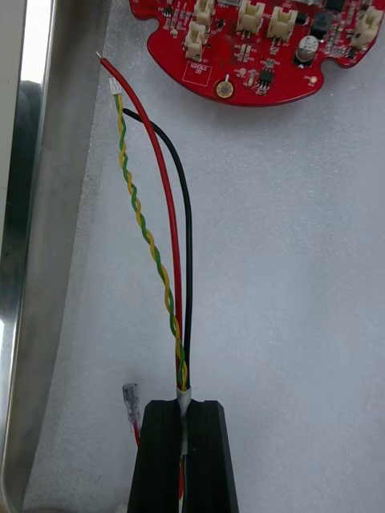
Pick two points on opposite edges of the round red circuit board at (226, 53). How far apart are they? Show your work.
Actual size: about 7.6 cm
Edge pixels: (150, 53), (366, 53)
Size in pixels = 366 - 150 = 216 px
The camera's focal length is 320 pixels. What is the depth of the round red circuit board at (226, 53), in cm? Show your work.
Depth = focal length * actual size / size in pixels = 320 * 7.6 / 216 = 11.3 cm
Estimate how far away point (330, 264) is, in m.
0.134
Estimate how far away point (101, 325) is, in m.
0.153
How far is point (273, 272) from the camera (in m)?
0.138
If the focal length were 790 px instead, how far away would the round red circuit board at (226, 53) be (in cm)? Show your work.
Depth = focal length * actual size / size in pixels = 790 * 7.6 / 216 = 27.8 cm
